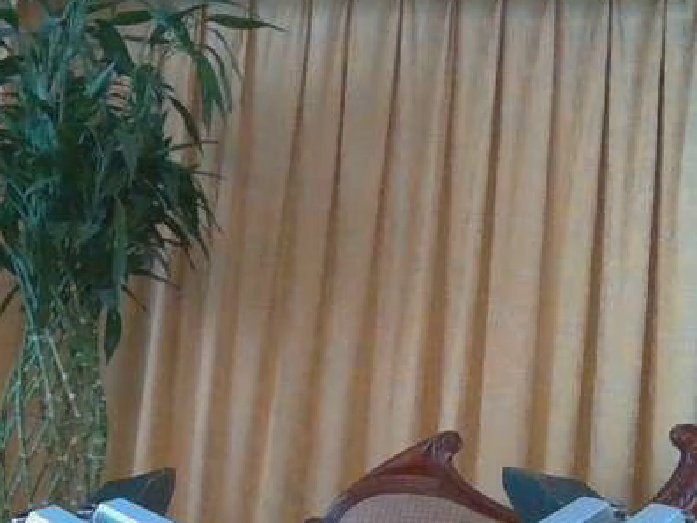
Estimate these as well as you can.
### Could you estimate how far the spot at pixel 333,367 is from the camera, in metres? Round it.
About 2.32 m.

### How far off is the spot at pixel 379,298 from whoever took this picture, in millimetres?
About 2338 mm.

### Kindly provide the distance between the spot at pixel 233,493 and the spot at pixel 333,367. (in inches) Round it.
It comes to 22 in.

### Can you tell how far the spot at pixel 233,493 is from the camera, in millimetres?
Estimated at 2303 mm.

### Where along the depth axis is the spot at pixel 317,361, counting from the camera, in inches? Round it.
92 in or so.

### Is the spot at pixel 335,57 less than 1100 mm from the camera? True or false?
false

